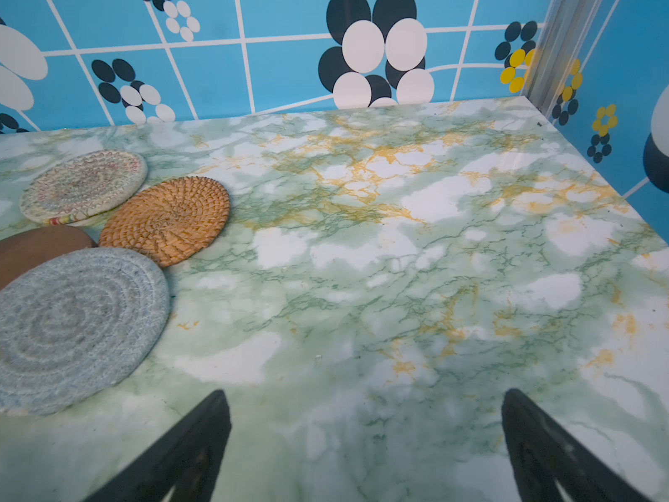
nearest to cam (the point at [489, 190]|the point at [439, 441]): The point at [439, 441]
Euclidean distance the point at [189, 90] to the point at [280, 297]: 0.351 metres
more distant of the point at [280, 297] / the point at [29, 167]: The point at [29, 167]
